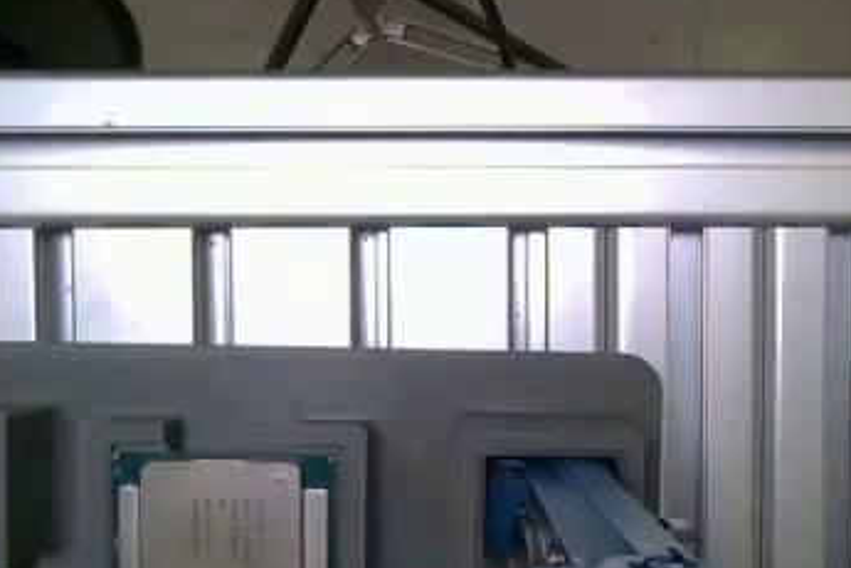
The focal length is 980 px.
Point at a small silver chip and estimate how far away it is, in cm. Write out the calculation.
Location: (220, 519)
Edge pixels: (139, 550), (299, 550)
Apparent span = 299 - 139 = 160 px
Real span: about 3.7 cm
Distance from the camera = focal length * real span / apparent span = 980 * 3.7 / 160 = 22.7 cm
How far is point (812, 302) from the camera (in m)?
0.250
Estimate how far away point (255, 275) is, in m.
0.244
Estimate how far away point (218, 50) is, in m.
1.036
